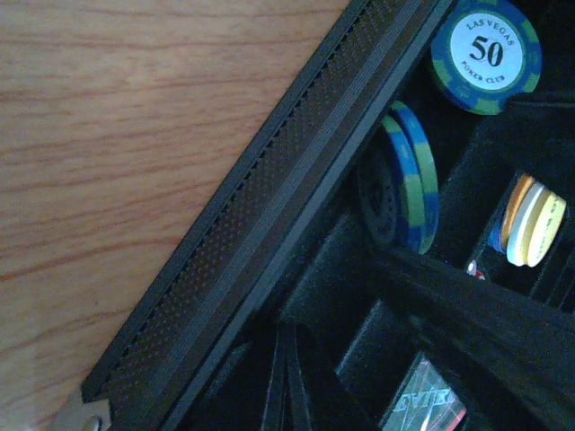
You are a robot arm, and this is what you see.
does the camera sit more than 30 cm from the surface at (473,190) No.
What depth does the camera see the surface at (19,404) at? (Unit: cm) The surface at (19,404) sits about 7.1 cm away.
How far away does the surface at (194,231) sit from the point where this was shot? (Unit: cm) Looks like 8.2 cm.
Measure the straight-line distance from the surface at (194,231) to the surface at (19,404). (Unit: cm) About 4.9 cm.
